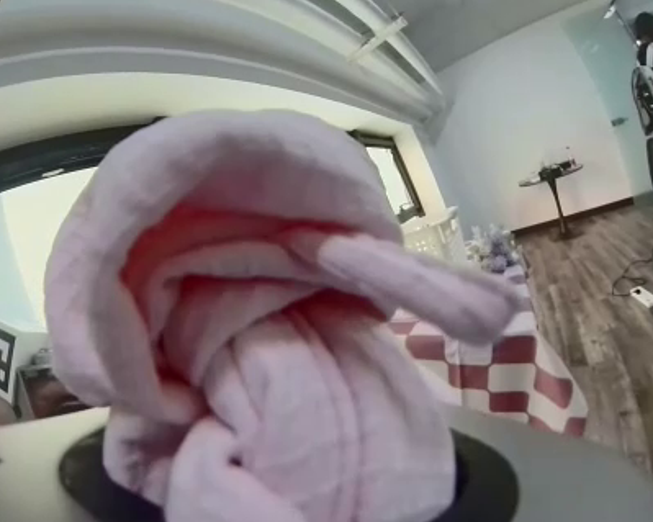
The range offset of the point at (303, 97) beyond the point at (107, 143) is 0.6 meters.
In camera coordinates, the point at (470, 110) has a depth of 3.0 meters.
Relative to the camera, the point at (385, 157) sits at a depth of 2.7 meters.
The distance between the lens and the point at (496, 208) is 3.3 meters.
